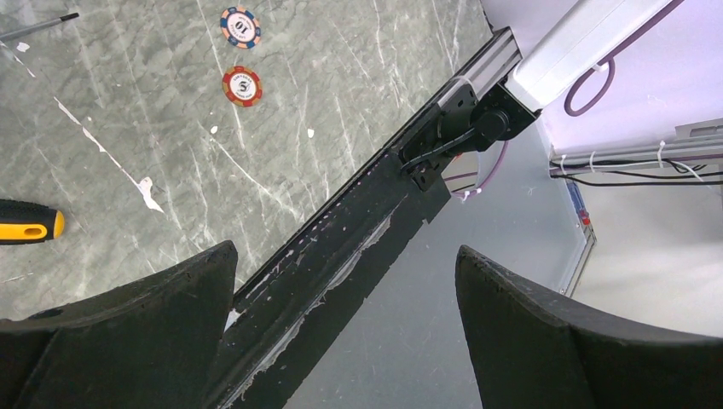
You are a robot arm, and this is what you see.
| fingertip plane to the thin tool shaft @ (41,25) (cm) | 19.4 |
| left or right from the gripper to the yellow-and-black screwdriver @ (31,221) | left |
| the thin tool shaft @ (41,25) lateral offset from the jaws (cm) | left 23.4 |
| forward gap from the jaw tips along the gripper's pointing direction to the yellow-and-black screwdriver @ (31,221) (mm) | 65 |
